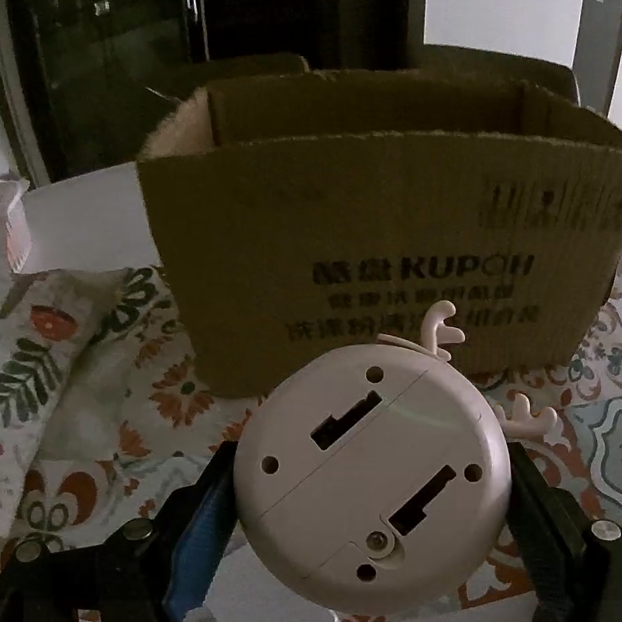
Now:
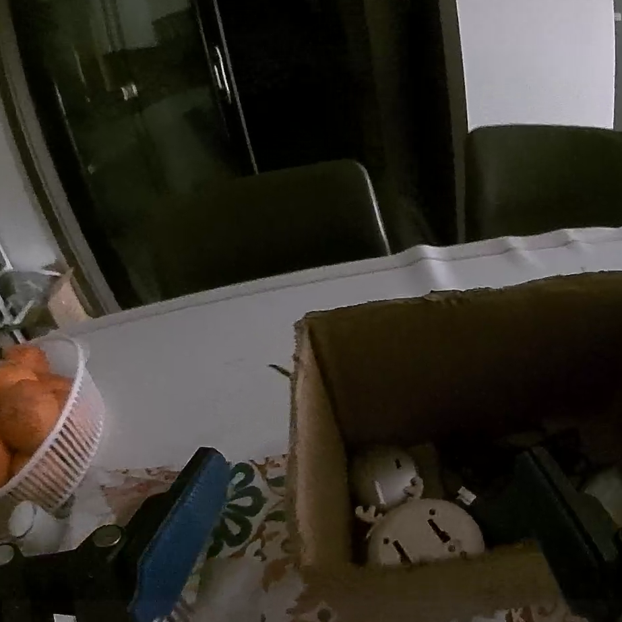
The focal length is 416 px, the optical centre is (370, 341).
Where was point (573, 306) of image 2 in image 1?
[449, 97]
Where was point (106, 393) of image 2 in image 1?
[37, 238]
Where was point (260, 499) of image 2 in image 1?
[152, 292]
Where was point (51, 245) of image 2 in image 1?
[7, 156]
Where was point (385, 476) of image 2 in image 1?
hidden
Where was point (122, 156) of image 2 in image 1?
[86, 73]
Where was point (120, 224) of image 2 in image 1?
[75, 140]
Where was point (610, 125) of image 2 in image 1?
hidden
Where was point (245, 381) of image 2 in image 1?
hidden
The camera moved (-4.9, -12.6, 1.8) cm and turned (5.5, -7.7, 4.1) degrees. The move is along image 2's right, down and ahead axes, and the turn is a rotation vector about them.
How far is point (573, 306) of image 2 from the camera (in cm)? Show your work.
Match in image 1: (449, 97)
Lens distortion: too large to triangulate
Estimated depth ≈ 23.2 cm
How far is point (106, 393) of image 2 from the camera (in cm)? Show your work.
Match in image 1: (37, 238)
Lens distortion: too large to triangulate
Estimated depth ≈ 43.2 cm
